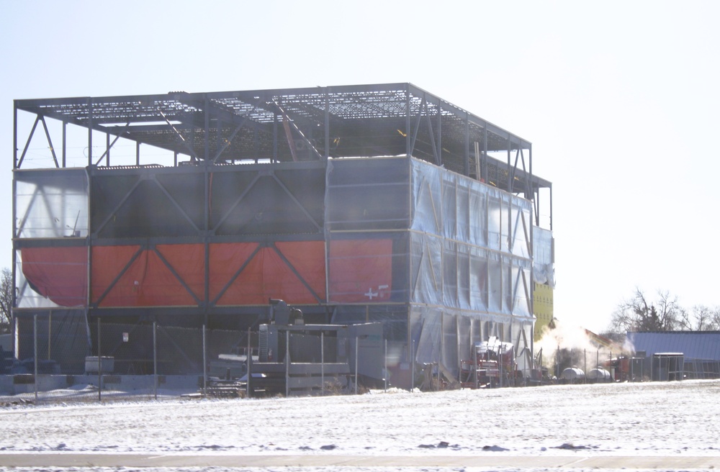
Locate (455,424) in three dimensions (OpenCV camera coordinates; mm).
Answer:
(1812, 3589, 19656)

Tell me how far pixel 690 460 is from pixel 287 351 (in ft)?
76.6

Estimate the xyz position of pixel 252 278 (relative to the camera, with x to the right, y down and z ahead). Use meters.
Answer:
(-5.59, 2.19, 53.78)

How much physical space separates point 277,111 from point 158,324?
13.2m

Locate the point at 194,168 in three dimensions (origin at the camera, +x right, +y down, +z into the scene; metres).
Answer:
(-8.74, -3.60, 54.75)

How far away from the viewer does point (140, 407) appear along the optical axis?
27.3 metres

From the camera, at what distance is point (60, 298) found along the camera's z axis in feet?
182

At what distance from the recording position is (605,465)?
12242 millimetres

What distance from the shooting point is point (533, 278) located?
70.2 meters

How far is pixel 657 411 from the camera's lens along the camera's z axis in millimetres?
23266

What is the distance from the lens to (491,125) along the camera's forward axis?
6269cm

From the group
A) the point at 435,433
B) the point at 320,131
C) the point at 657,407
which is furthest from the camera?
the point at 320,131

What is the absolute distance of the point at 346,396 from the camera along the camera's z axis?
35.2 metres

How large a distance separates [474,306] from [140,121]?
2158cm

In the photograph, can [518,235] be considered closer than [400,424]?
No

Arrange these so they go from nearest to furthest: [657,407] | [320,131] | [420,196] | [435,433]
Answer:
[435,433] < [657,407] < [420,196] < [320,131]

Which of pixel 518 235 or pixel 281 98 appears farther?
pixel 518 235

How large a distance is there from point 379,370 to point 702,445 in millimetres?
29297

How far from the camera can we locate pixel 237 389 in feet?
115

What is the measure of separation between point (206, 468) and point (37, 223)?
153 ft

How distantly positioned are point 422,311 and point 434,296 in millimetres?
1918

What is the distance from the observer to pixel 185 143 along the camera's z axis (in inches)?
2213

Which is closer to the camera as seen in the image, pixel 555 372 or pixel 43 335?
pixel 43 335
